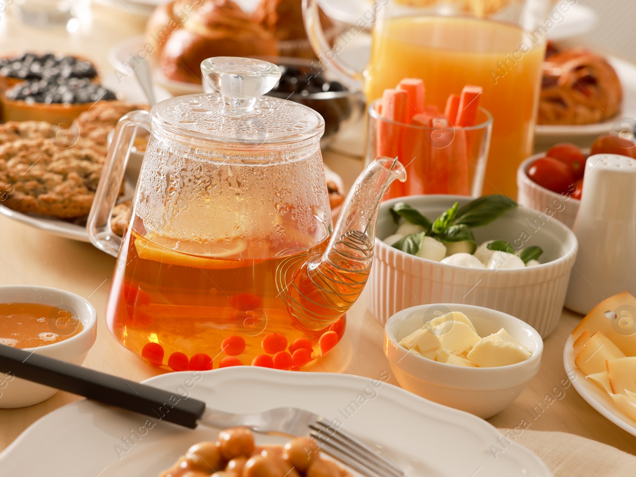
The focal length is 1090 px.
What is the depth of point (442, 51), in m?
0.688
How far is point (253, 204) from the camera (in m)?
0.505
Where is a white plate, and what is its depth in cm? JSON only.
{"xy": [608, 404], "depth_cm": 50.7}
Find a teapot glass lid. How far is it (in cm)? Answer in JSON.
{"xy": [238, 106], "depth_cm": 51.4}
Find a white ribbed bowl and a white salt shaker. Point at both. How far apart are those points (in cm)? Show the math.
White ribbed bowl: pixel (476, 283), depth: about 55.4 cm
White salt shaker: pixel (606, 231), depth: about 59.9 cm
Difference in the image plane: about 8.1 cm
Depth difference = 59.9 - 55.4 = 4.5 cm
Distance = sqrt(difference in the image plane^2 + depth difference^2) = sqrt(8.1^2 + 4.5^2) = 9.3 cm
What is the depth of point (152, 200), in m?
0.514
